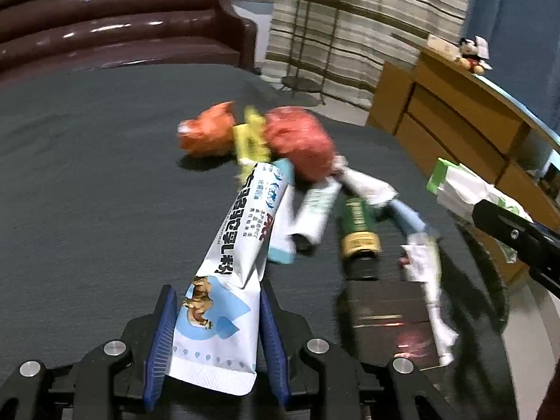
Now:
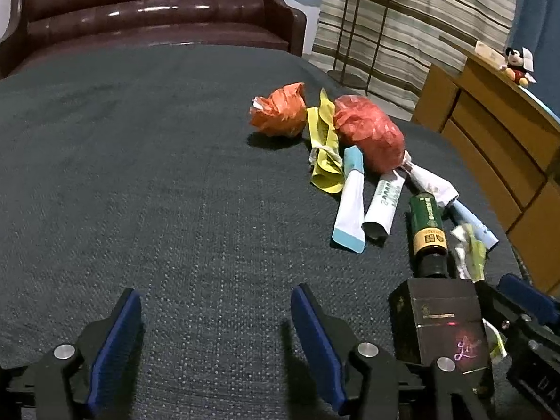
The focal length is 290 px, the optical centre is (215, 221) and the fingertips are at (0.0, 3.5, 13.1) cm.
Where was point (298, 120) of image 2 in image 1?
[226, 139]
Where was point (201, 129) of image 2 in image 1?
[143, 153]
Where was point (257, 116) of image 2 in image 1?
[185, 139]
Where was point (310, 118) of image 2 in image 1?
[237, 135]
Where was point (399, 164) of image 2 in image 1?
[330, 171]
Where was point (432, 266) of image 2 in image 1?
[362, 270]
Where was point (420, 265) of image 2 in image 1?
[350, 269]
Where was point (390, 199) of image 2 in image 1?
[321, 207]
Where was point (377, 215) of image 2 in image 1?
[303, 225]
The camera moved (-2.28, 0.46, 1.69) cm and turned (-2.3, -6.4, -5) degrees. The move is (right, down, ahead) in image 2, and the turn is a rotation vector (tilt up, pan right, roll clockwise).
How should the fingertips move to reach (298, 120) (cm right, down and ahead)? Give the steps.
Same point in image 1: (226, 139)
Lens distortion: too large to triangulate
Depth by eye ≈ 20.9 cm
Right of the camera ≈ 6.5 cm
Down from the camera ≈ -7.8 cm
Offset = (right, down, depth) − fingertips = (6.5, -7.8, 20.9) − (0.0, 3.5, 13.1) = (6.5, -11.3, 7.8) cm
If I closed now, would that point be between the fingertips? no
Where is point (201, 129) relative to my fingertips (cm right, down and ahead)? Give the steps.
Same point in image 1: (143, 153)
Lens distortion: too large to triangulate
Depth by eye ≈ 23.5 cm
Right of the camera ≈ -1.1 cm
Down from the camera ≈ -7.7 cm
Offset = (right, down, depth) − fingertips = (-1.1, -7.7, 23.5) − (0.0, 3.5, 13.1) = (-1.1, -11.2, 10.4) cm
If I closed now, would that point be between the fingertips? no
